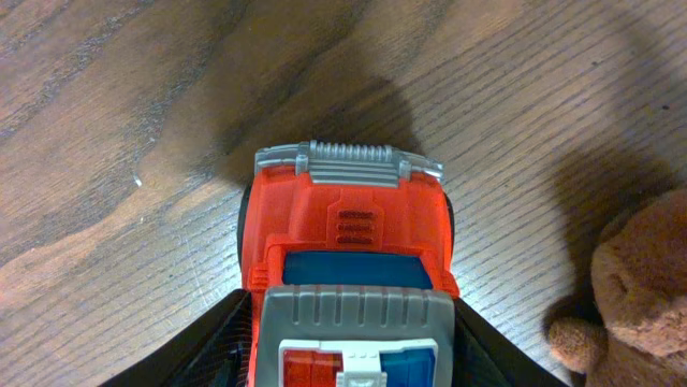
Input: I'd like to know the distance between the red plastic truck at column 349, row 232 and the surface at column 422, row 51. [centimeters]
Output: 6.6 centimeters
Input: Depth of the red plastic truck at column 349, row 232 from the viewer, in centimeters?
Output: 8.7 centimeters
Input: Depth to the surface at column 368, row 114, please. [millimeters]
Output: 119 millimeters
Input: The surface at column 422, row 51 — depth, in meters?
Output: 0.113 meters
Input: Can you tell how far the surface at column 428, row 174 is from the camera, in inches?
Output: 4.0 inches
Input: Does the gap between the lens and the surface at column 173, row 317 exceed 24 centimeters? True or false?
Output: False
